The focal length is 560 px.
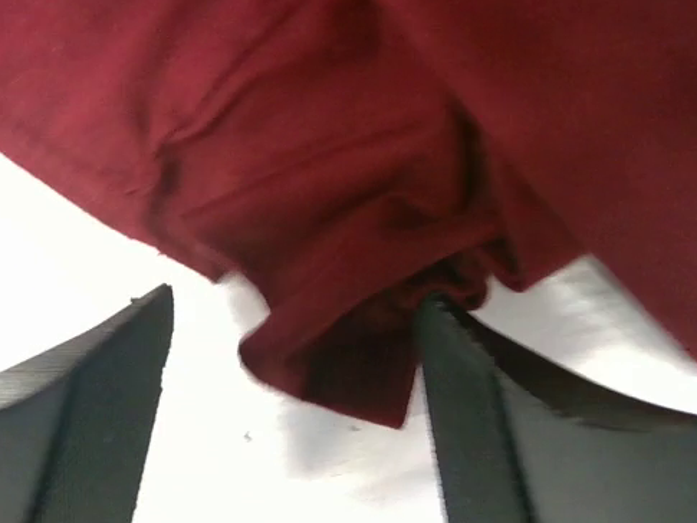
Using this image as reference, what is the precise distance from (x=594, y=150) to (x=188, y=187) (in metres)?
0.107

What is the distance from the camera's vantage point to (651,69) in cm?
13.6

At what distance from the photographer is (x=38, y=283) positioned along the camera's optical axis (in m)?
0.166

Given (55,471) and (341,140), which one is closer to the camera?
(55,471)

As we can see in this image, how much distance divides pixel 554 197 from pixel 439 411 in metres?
0.060

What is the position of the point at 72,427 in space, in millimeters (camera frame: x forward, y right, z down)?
(87, -43, 26)

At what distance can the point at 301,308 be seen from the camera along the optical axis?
0.150 meters

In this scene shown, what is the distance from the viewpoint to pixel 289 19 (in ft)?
0.482

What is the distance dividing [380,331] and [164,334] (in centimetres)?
5.7

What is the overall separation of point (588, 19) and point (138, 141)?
0.123 metres

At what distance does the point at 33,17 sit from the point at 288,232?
0.326 ft

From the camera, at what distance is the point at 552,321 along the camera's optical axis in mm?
149

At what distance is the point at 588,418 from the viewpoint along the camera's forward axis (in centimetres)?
7.4

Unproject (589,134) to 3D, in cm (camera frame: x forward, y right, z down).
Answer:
(13.9, 5.9, -3.1)

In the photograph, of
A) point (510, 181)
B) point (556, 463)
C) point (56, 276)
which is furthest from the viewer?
point (56, 276)

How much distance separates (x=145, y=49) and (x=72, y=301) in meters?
0.078

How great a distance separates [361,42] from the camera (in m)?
0.147

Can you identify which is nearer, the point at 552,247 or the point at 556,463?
the point at 556,463

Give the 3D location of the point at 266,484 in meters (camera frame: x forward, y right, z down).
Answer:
(0.167, -0.024, 0.066)

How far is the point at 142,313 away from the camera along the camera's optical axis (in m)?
0.123

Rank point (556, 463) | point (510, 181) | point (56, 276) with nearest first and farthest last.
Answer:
point (556, 463) < point (510, 181) < point (56, 276)

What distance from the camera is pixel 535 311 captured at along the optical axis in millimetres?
149

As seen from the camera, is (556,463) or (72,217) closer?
(556,463)
